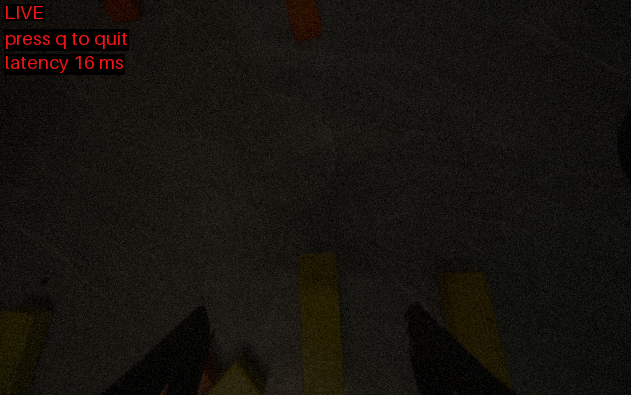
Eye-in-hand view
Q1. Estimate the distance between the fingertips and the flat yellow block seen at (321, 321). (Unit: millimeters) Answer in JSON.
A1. {"estimate_mm": 81}

